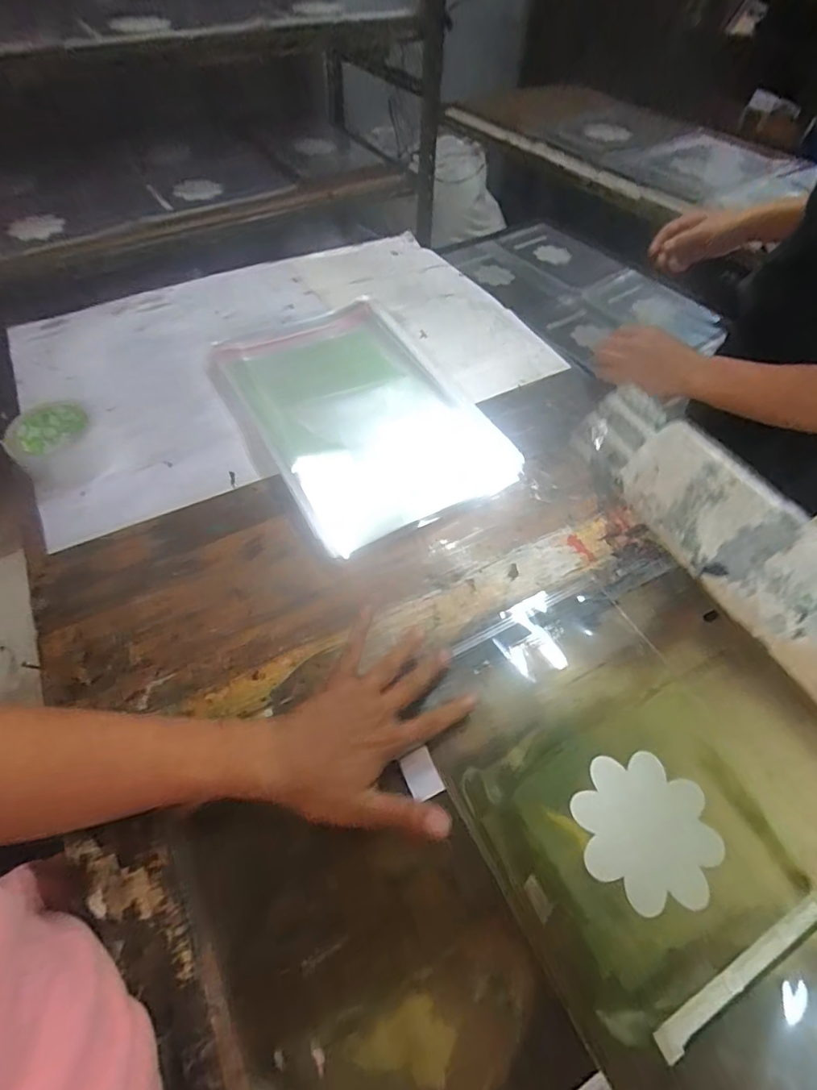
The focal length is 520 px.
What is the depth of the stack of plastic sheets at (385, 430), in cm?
67.9
